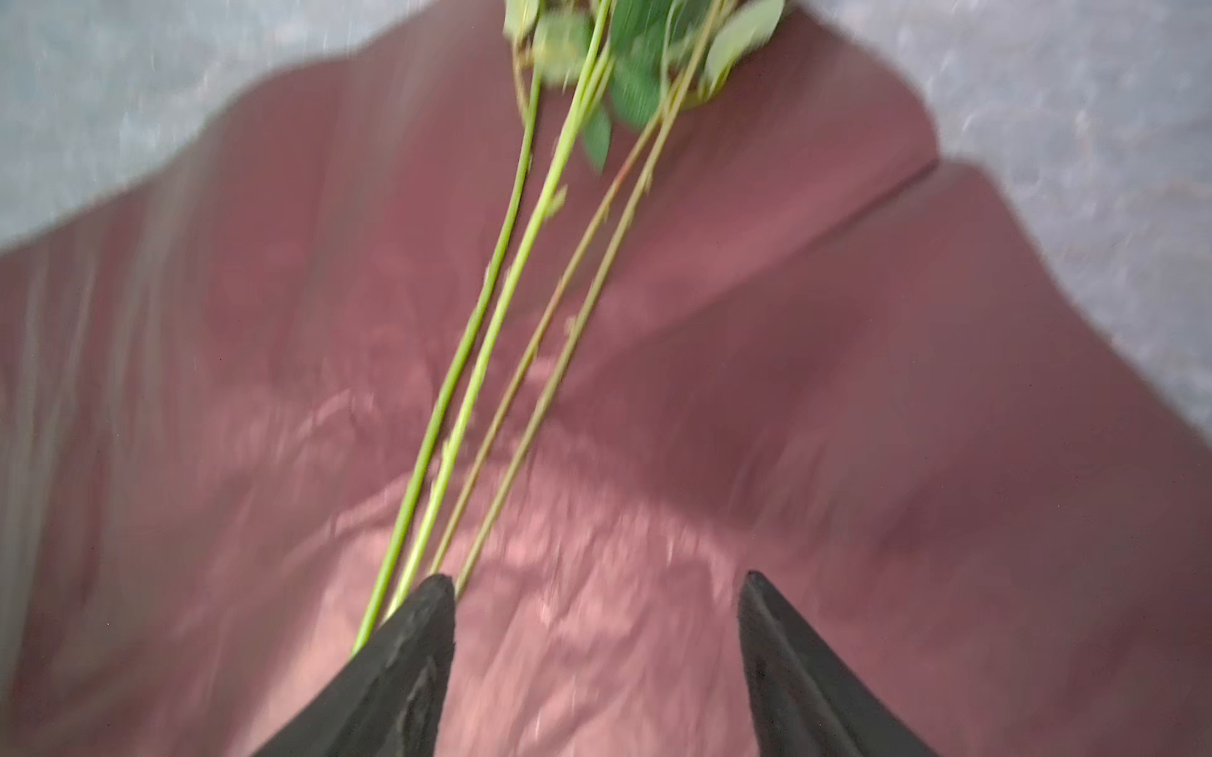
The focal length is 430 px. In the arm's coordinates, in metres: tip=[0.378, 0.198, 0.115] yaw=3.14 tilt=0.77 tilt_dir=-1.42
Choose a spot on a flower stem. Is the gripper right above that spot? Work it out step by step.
Flower stem: pixel (637, 151)
Going straight down, the gripper lands at: (625, 552)
Error right in the picture ≈ 0.013 m
Error up in the picture ≈ 0.193 m
Picture right, in the arm's axes = (cos(yaw), sin(yaw)) = (cos(3.14), sin(3.14)) = (-1.000, 0.002)
Picture up, in the arm's axes = (-sin(yaw), cos(yaw)) = (-0.002, -1.000)
Move = error right * picture right + error up * picture up = 0.013 * (-1.000, 0.002) + 0.193 * (-0.002, -1.000) = (-0.013, -0.193) m
Goal = tip + move = (0.378, 0.198) + (-0.013, -0.193) = (0.365, 0.005) m
Length of the move = sqrt((-0.013)^2 + (-0.193)^2) = 0.193 m
Lined up (within 0.02 m)? 0.193 >= 0.02, so no
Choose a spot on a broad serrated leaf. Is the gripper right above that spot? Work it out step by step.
Broad serrated leaf: pixel (747, 29)
Going straight down, the gripper lands at: (625, 552)
Error right in the picture ≈ 0.070 m
Error up in the picture ≈ 0.228 m
Picture right, in the arm's axes = (cos(yaw), sin(yaw)) = (cos(3.14), sin(3.14)) = (-1.000, 0.002)
Picture up, in the arm's axes = (-sin(yaw), cos(yaw)) = (-0.002, -1.000)
Move = error right * picture right + error up * picture up = 0.070 * (-1.000, 0.002) + 0.228 * (-0.002, -1.000) = (-0.070, -0.228) m
Goal = tip + move = (0.378, 0.198) + (-0.070, -0.228) = (0.308, -0.030) m
Length of the move = sqrt((-0.070)^2 + (-0.228)^2) = 0.239 m
Lined up (within 0.02 m)? 0.239 >= 0.02, so no
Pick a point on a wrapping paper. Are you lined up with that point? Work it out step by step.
Wrapping paper: pixel (848, 411)
Going straight down, the gripper lands at: (625, 552)
Error right in the picture ≈ 0.101 m
Error up in the picture ≈ 0.055 m
Picture right, in the arm's axes = (cos(yaw), sin(yaw)) = (cos(3.14), sin(3.14)) = (-1.000, 0.002)
Picture up, in the arm's axes = (-sin(yaw), cos(yaw)) = (-0.002, -1.000)
Move = error right * picture right + error up * picture up = 0.101 * (-1.000, 0.002) + 0.055 * (-0.002, -1.000) = (-0.101, -0.055) m
Goal = tip + move = (0.378, 0.198) + (-0.101, -0.055) = (0.277, 0.143) m
Length of the move = sqrt((-0.101)^2 + (-0.055)^2) = 0.115 m
Lined up (within 0.02 m)? 0.115 >= 0.02, so no
